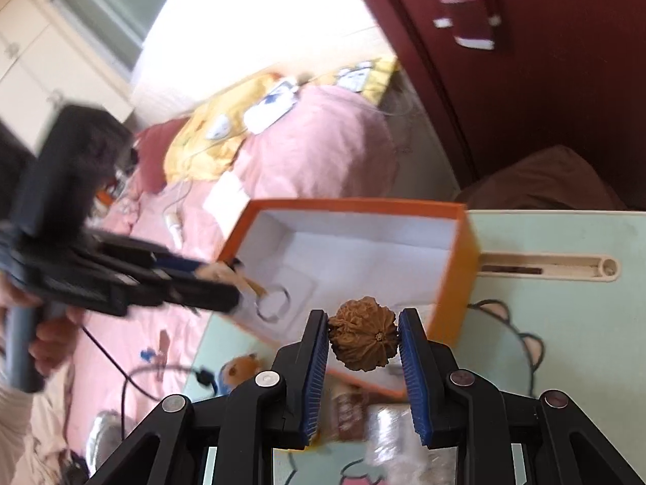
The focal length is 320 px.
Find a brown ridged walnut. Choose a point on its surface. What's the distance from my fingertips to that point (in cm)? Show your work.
Where the fingertips would meet: at (364, 324), depth ≈ 12.9 cm
Brown ridged walnut: at (363, 333), depth ≈ 11.4 cm
Ahead = object depth − fingertip depth = 11.4 − 12.9 = -1.5 cm
Right of the fingertips ≈ 0.0 cm
Down from the fingertips ≈ -0.1 cm
Total distance = √(ahead² + right² + down²) = √((-1.5)² + 0.0² + (-0.1)²) = 1.5 cm
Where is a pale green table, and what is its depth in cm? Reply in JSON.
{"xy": [617, 325], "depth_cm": 15.9}
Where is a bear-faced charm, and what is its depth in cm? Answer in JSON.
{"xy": [242, 368], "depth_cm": 26.5}
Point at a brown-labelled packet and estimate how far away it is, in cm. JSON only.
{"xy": [347, 416], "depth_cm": 17.7}
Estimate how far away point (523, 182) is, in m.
0.59
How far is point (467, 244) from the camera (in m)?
0.21
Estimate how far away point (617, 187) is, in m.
0.60
